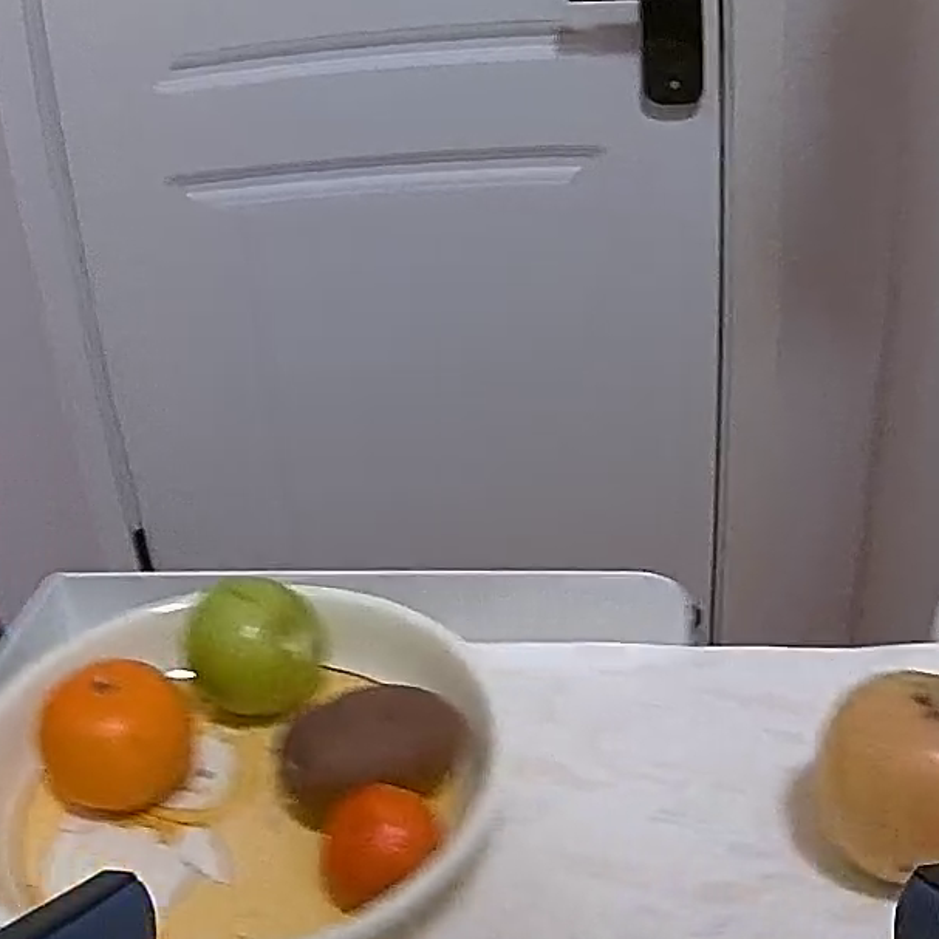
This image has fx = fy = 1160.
> What's the small tangerine's width? Give it in cm. Tell me briefly.
Around 4.1 cm, I'd say.
> I'm curious how wide the green apple is. Give it in cm. Tell me briefly.
I'd estimate 5.6 cm.
> Which one's further back, the white door or the small tangerine? Tell me briefly.
The white door lies farther out.
> what depth is the green apple at
Give it in cm. Tell me briefly.
I'd say 41.6 cm.
> Guess how far the brown kiwi is from the lens. Give it in cm. Tell me briefly.
37.7 cm from the camera.
